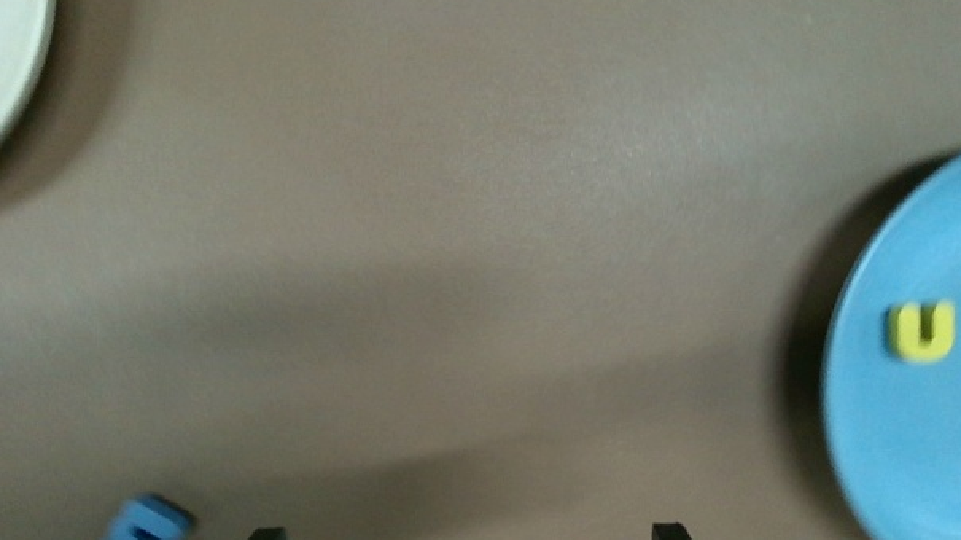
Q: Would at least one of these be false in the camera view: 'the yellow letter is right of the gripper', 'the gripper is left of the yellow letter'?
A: no
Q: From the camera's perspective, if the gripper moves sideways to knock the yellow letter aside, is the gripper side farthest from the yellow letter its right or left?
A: left
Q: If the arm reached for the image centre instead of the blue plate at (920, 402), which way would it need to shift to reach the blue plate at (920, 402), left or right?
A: right
